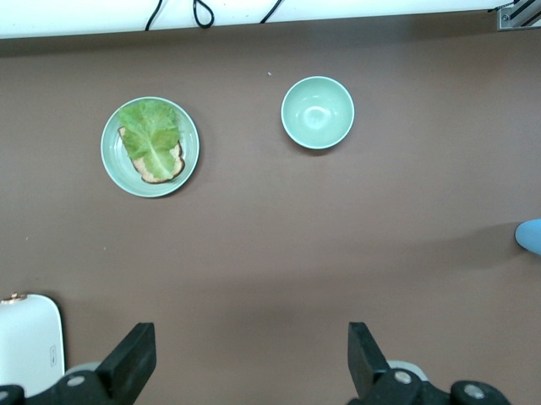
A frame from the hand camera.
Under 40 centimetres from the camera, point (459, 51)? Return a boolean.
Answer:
false
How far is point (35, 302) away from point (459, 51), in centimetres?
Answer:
about 98.3 centimetres
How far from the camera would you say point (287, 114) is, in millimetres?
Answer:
about 632 millimetres
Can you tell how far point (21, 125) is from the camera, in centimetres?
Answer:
about 68.2 centimetres
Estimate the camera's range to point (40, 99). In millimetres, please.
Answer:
about 679 millimetres
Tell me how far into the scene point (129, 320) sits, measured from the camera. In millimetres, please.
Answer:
about 680 millimetres
